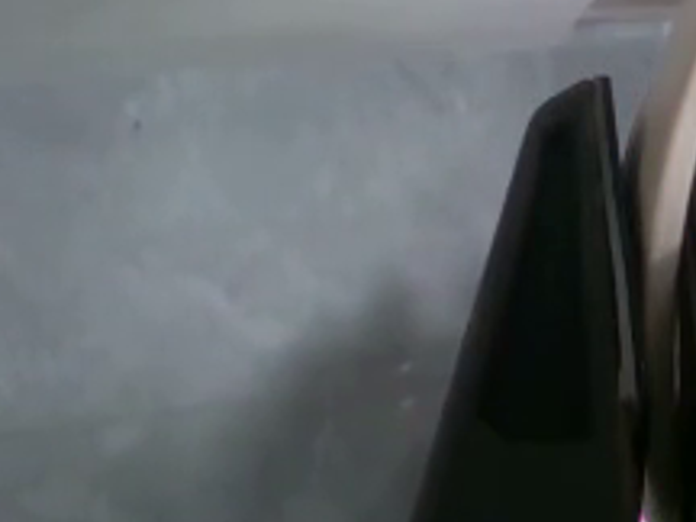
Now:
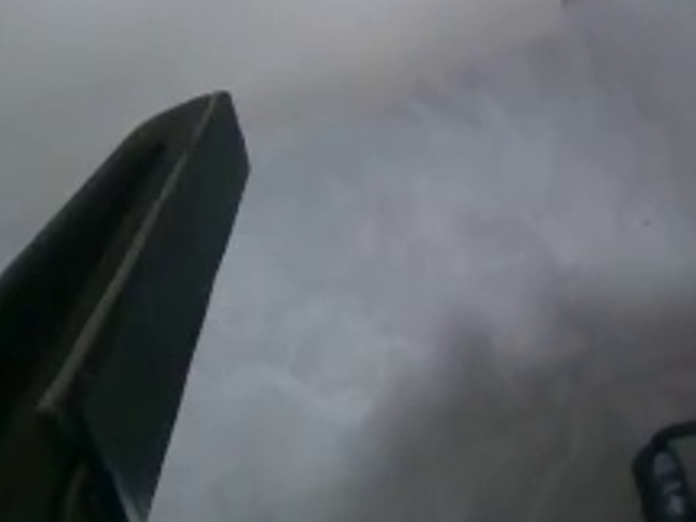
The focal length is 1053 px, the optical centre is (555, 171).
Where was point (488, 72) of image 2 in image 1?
[463, 68]
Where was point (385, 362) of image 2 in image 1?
[312, 300]
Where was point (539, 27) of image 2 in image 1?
[539, 42]
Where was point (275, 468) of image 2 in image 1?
[187, 374]
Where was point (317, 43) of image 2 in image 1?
[385, 4]
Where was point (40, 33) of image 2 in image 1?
out of view
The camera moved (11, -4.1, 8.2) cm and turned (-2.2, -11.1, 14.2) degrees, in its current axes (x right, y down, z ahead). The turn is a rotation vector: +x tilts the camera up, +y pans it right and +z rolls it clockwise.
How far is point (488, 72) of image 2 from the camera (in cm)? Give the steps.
Same point in image 1: (463, 68)
Lens distortion: small
Corrected for the turn = (463, 68) rotated by (2.2, 11.1, -14.2) degrees = (638, 28)
Shift in x = 638 - 488 = 150 px
Pixels from centre = 638 - 555 = 83 px
Depth = (focal length * move right - pixels from centre * move ahead) / shift = (1053 * 11 - 83 * 8.2) / 150 = (11583 - 680.6) / 150 = 10902.4 / 150 = 72.7 cm
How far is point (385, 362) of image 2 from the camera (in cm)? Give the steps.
Same point in image 1: (312, 300)
Lens distortion: small
Corrected for the turn = (312, 300) rotated by (2.2, 11.1, -14.2) degrees = (552, 286)
Shift in x = 552 - 385 = 167 px
Pixels from centre = 552 - 555 = -3 px
Depth = (focal length * move right - pixels from centre * move ahead) / shift = (1053 * 11 - (-3) * 8.2) / 167 = (11583 - (-24.6)) / 167 = 11607.6 / 167 = 69.5 cm
